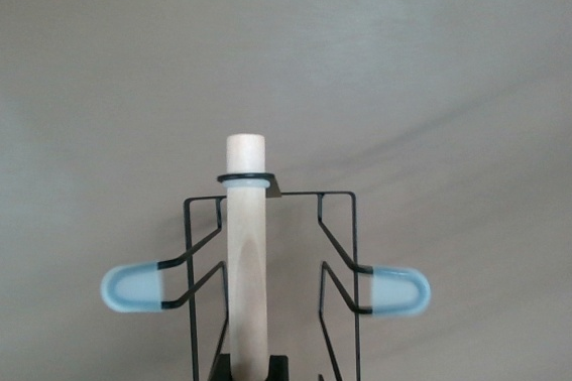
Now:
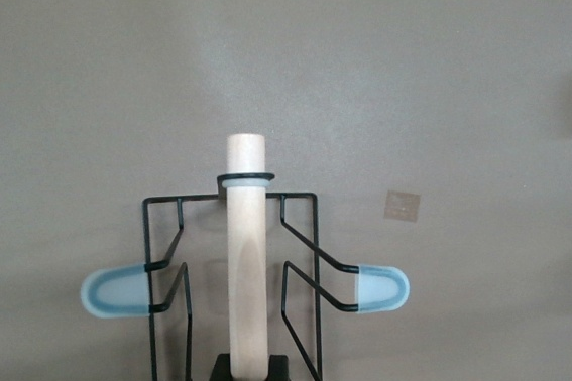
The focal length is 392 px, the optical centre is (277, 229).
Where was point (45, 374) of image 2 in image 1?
[381, 239]
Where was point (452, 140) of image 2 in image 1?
out of view
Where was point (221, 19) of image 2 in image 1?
out of view
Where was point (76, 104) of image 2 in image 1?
[366, 34]
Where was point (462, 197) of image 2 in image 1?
out of view
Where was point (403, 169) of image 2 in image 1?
out of view
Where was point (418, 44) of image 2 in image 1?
out of view
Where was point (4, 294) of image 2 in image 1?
[344, 190]
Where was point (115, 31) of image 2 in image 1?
out of view
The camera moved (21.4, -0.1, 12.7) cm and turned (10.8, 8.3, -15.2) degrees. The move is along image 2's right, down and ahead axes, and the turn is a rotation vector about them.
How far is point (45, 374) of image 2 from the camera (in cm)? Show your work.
Same point in image 1: (381, 239)
Lens distortion: small
Corrected for the turn = (381, 239) rotated by (-10.8, -8.3, 15.2) degrees = (309, 332)
Disparity in x = 309 - 45 = 264 px
Pixels from centre = 309 - 277 = 32 px
Depth = (focal length * move right - pixels from centre * move ahead) / disparity = (392 * 21.4 - 32 * 12.7) / 264 = (8388.8 - 406.4) / 264 = 7982.4 / 264 = 30.2 cm
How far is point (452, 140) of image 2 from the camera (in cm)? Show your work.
Same point in image 1: out of view, so can't triangulate
Estimated depth ~ 33.2 cm
